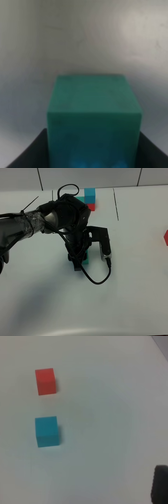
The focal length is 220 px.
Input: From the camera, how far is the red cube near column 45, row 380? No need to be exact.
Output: About 482 mm.
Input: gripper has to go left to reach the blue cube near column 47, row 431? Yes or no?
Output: Yes.
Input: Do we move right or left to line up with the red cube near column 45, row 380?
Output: Left.
